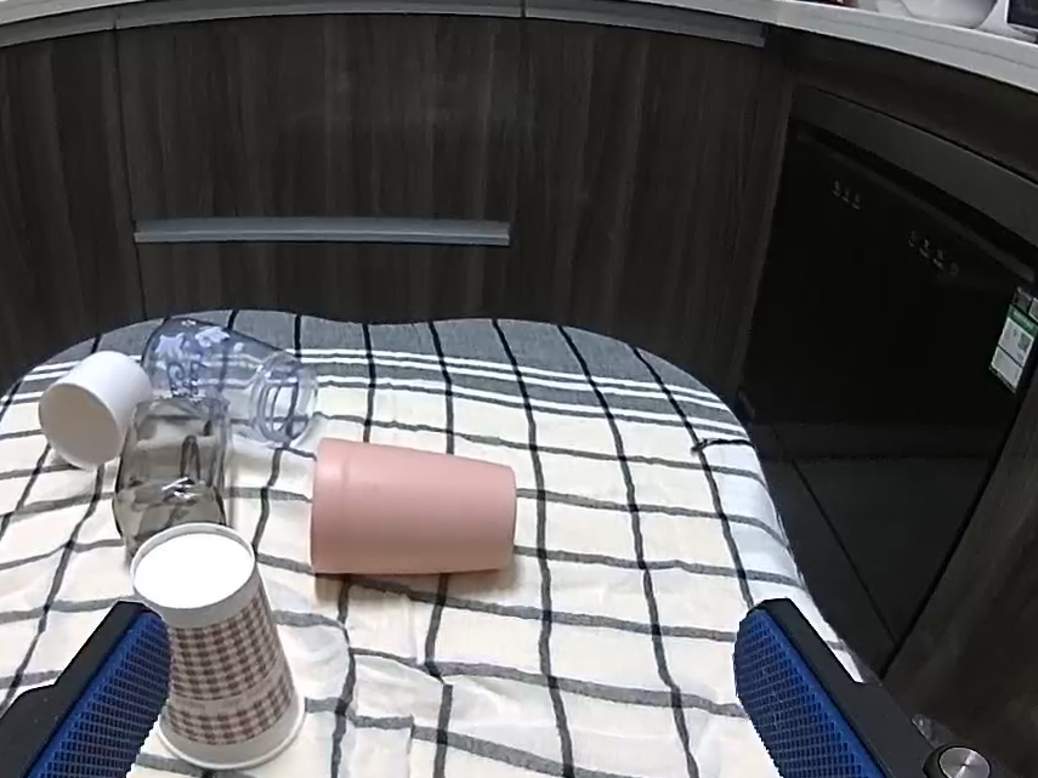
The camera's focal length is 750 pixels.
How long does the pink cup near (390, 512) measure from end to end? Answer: roughly 10.5 cm
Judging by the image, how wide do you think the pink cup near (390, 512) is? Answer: roughly 6.5 cm
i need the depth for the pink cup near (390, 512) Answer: roughly 37.5 cm
